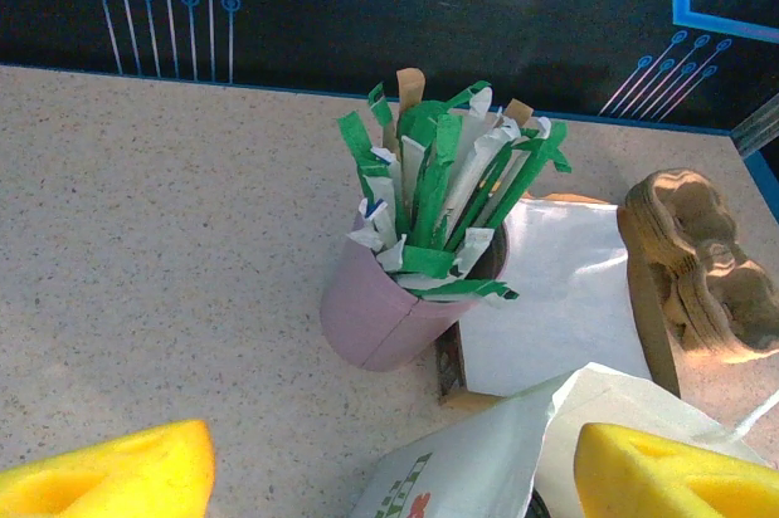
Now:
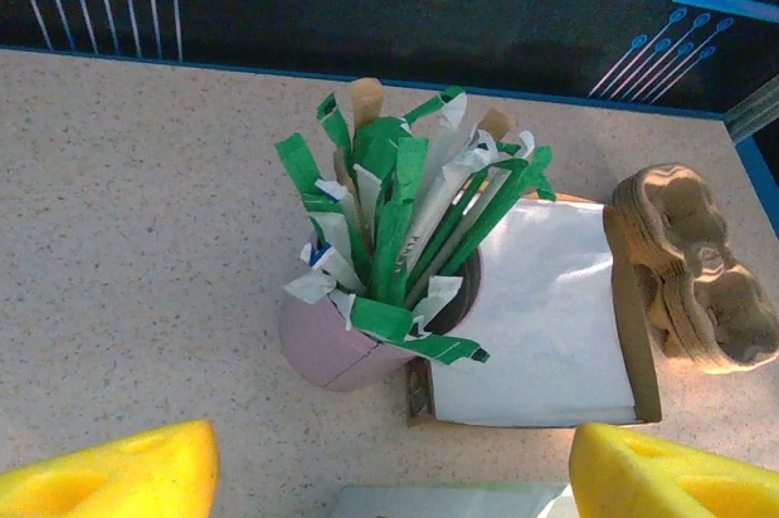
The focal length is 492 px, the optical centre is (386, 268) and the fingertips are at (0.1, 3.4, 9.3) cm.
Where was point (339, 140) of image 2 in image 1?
[385, 123]
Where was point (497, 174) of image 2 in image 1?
[519, 156]
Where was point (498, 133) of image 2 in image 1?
[520, 121]
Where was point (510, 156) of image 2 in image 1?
[530, 139]
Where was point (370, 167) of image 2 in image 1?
[415, 138]
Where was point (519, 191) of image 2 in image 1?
[539, 164]
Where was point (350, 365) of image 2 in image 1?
[390, 331]
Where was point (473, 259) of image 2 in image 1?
[500, 234]
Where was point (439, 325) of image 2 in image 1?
[475, 275]
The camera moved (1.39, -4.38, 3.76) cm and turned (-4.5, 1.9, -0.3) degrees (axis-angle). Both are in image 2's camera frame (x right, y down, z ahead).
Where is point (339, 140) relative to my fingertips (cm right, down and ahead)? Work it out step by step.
Same point in image 1: (385, 123)
Lens distortion: small
Without the rotation = (385, 123) rotated by (4.5, -1.9, 0.3) degrees = (369, 80)
Shift in y = 80 − 140 = -60 px
Pixels from centre = 80 − 268 = -188 px
Depth = (focal length × move down − pixels from centre × move ahead) ÷ shift = (492 × (-4.38) − (-188) × 3.76) ÷ (-60) = (-2154.96 − (-706.88)) ÷ (-60) = -1448.08 ÷ (-60) = 24.1 cm
Right of the camera = (x − centre x) × depth ÷ focal length = (339 − 386) × 24.1 ÷ 492 = -2.3 cm
Down from the camera = (y − centre y) × depth ÷ focal length = (140 − 268) × 24.1 ÷ 492 = -6.3 cm
Offset = (right, down, depth) − fingertips = (-2.3, -6.3, 24.1) − (0.1, 3.4, 9.3) = (-2.4, -9.7, 14.8) cm
Between the fingers? no
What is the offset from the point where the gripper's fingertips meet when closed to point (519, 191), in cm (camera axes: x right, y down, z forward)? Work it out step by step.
Same point in image 1: (539, 164)
Lens distortion: small
Without the rotation = (539, 164) rotated by (4.5, -1.9, 0.3) degrees = (525, 125)
Shift in y = 125 − 191 = -66 px
Pixels from centre = 125 − 268 = -143 px
Depth = (focal length × move down − pixels from centre × move ahead) ÷ shift = (492 × (-4.38) − (-143) × 3.76) ÷ (-66) = (-2154.96 − (-537.68)) ÷ (-66) = -1617.28 ÷ (-66) = 24.5 cm
Right of the camera = (x − centre x) × depth ÷ focal length = (519 − 386) × 24.5 ÷ 492 = 6.6 cm
Down from the camera = (y − centre y) × depth ÷ focal length = (191 − 268) × 24.5 ÷ 492 = -3.8 cm
Offset = (right, down, depth) − fingertips = (6.6, -3.8, 24.5) − (0.1, 3.4, 9.3) = (6.5, -7.2, 15.2) cm
Between the fingers? no
